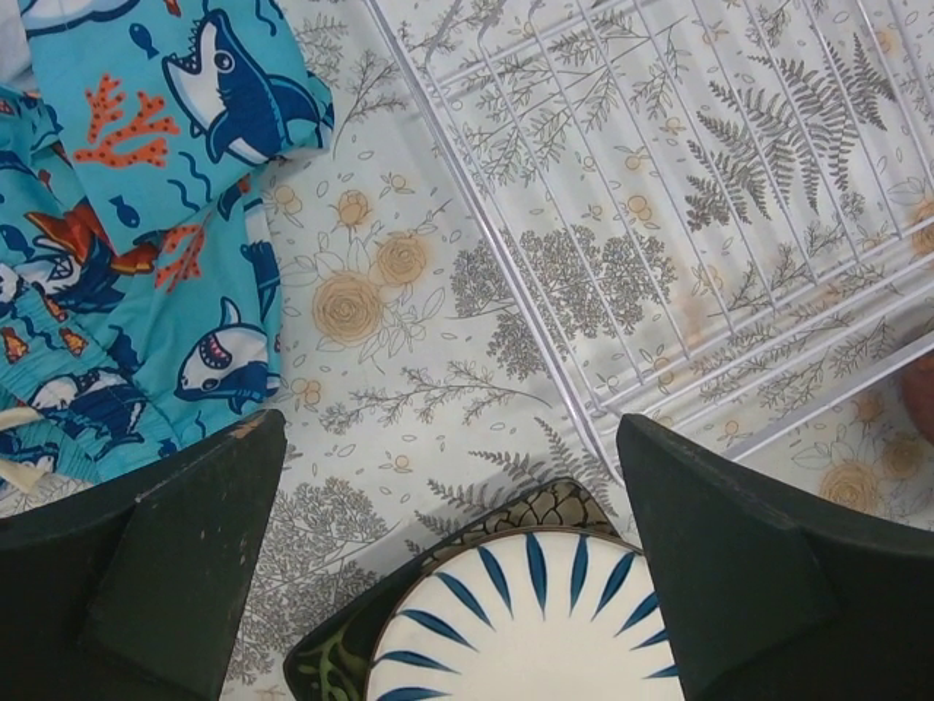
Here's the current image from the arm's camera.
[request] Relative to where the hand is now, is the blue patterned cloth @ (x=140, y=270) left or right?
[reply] Looks like left.
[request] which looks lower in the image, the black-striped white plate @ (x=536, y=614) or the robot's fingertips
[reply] The black-striped white plate @ (x=536, y=614) is lower in the image.
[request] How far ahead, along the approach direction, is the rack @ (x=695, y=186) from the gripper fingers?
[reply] That'd be 212 millimeters.
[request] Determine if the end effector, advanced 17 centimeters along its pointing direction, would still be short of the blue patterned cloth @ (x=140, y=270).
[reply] No.
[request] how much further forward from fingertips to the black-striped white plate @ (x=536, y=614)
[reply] About 10 millimeters, forward only.
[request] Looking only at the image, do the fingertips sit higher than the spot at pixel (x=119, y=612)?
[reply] Yes.
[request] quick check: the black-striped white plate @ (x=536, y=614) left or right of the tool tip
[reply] Should be right.
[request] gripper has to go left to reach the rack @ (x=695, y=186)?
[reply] No.
